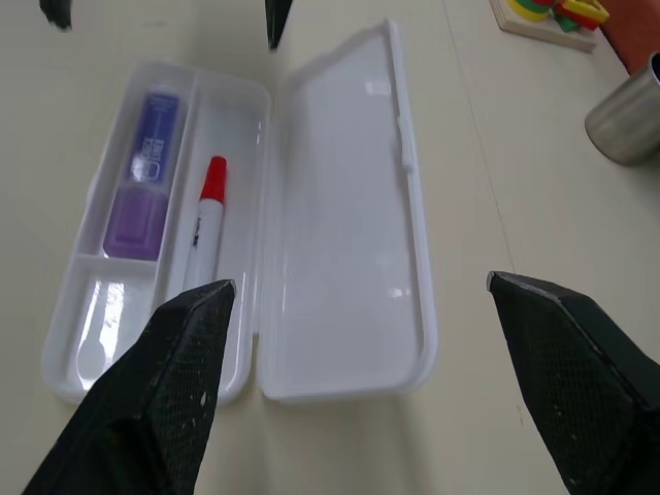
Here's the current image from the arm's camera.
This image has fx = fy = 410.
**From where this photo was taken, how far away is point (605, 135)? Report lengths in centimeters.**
39.4

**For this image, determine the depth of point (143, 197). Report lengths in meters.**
0.214

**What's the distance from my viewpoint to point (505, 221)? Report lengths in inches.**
12.2

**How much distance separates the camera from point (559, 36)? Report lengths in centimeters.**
46.0

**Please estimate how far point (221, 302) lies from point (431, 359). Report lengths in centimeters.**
8.3

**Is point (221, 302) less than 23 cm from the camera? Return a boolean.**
true

